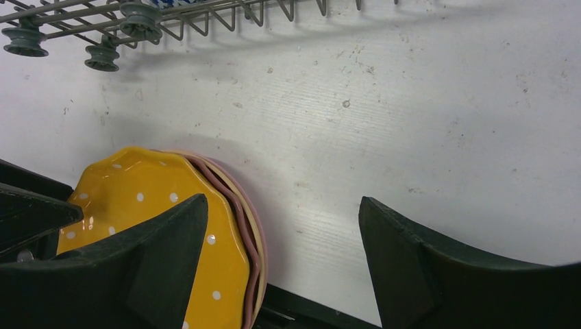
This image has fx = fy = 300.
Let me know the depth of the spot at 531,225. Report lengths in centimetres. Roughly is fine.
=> 21 centimetres from the camera.
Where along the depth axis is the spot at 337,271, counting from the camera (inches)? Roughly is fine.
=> I'd estimate 10 inches.
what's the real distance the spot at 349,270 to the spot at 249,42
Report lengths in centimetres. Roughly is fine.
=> About 23 centimetres.
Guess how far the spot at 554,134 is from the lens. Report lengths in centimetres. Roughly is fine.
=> That's 21 centimetres.
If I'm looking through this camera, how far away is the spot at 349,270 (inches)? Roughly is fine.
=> It's about 10 inches away.
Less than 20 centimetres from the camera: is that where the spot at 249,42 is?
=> No.
